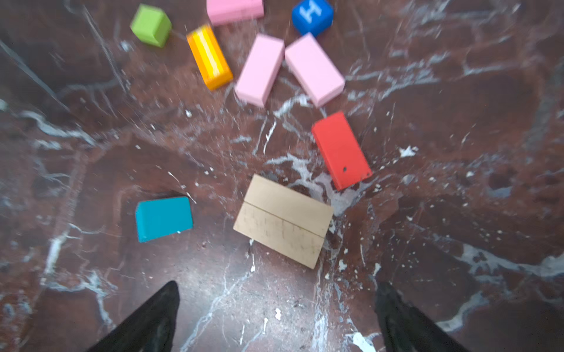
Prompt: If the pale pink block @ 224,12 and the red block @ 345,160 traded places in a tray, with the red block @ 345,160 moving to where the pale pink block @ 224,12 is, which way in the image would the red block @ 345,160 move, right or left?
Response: left

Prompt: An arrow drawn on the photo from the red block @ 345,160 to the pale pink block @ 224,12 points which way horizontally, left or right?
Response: left

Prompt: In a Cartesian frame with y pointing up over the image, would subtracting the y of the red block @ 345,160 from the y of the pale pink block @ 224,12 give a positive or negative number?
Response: positive

